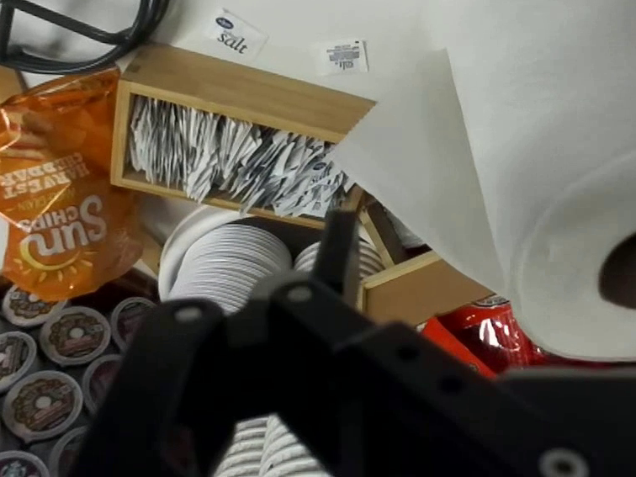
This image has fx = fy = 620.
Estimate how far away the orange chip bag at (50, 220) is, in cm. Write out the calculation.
True size ~ 14.7 cm
Edge pixels: (12, 98), (74, 295)
Size in the image = sqrt((74 - 12)**2 + (295 - 98)**2) = 207 px
Distance = focal length * true size / size in the image = 620 * 14.7 / 207 = 44.0 cm
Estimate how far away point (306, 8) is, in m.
0.437
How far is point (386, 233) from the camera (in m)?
0.503
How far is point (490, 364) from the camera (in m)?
0.364
